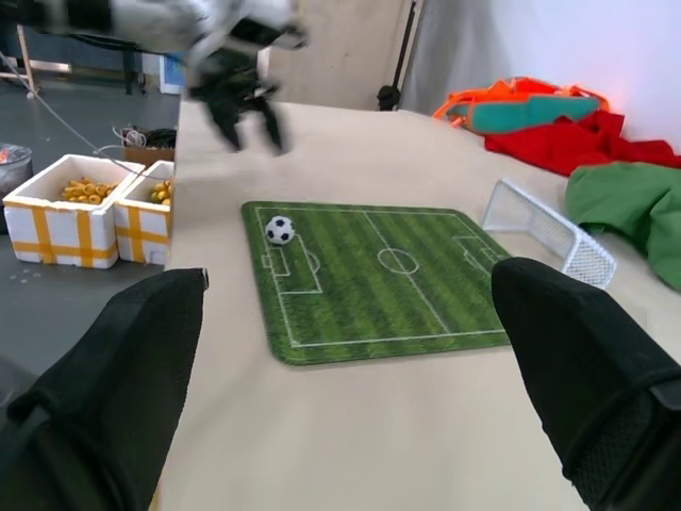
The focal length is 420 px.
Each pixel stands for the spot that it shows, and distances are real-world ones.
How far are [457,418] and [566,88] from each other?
0.802m

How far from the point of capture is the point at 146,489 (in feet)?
0.220

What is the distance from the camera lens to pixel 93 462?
5.5cm

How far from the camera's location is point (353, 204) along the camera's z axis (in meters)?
0.428

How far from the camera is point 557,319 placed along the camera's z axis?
0.075m

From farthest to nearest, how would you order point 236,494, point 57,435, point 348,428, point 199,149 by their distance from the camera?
point 199,149 → point 348,428 → point 236,494 → point 57,435

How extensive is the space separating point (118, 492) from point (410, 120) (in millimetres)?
830

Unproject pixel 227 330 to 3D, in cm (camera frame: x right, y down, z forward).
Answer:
(-6.4, 4.5, 24.7)

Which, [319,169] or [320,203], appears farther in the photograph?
[319,169]

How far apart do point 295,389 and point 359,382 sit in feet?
0.117

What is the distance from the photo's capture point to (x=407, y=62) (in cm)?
126.5

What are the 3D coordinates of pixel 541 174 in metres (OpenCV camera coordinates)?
(0.328, -0.130, 0.664)

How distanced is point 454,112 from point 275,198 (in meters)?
0.603

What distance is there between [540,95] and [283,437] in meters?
0.791

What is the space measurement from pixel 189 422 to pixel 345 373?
8.5 cm

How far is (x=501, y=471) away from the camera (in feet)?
0.639

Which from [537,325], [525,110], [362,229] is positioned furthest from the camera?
[525,110]

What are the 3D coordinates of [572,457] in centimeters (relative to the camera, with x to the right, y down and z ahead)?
(4.1, 3.5, 7.1)

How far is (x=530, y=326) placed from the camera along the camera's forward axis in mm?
85

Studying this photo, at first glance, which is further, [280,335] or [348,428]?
[280,335]

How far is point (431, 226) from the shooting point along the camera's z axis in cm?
41.4

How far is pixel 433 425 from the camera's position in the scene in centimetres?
21.3

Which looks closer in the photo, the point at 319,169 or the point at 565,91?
the point at 319,169
